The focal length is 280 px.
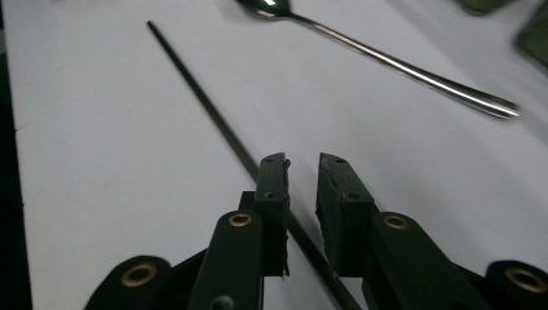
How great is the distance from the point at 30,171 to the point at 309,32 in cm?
17.4

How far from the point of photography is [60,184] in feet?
0.469

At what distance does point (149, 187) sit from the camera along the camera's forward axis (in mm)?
136

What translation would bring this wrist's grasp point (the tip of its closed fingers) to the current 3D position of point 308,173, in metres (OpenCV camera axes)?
(0.007, 0.000, 0.018)

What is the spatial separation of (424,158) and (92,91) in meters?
0.187

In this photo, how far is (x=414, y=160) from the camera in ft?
0.418

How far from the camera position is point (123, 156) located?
0.477ft

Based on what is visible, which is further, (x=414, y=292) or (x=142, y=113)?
(x=142, y=113)

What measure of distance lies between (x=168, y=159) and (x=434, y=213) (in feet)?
0.411

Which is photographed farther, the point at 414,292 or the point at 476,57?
the point at 476,57

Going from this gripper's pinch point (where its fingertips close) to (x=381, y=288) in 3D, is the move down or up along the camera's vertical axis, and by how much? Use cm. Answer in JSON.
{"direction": "down", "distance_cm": 2.2}

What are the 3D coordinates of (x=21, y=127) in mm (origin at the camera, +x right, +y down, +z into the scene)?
(-147, -17, 162)

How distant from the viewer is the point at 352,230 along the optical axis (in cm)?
7.2

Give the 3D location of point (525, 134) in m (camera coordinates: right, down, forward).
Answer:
(0.115, -0.010, 0.127)

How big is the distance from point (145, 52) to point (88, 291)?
0.449ft

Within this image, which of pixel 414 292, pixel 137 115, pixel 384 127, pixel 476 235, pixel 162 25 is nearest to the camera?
pixel 414 292

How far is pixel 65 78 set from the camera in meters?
0.176

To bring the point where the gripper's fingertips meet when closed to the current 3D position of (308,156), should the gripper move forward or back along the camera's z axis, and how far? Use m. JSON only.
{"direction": "forward", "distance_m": 0.022}

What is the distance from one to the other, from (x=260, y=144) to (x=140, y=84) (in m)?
0.085

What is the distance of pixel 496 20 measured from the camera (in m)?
0.157

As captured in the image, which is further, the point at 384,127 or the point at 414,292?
the point at 384,127

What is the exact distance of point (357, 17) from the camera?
0.557 feet

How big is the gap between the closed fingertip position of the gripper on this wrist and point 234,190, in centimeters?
3.4

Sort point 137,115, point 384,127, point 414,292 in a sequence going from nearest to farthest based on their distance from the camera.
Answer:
point 414,292
point 384,127
point 137,115

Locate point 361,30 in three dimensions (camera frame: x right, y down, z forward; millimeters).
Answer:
(52, -74, 165)

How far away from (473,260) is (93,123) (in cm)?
19.5

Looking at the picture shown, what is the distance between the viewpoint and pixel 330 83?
151mm
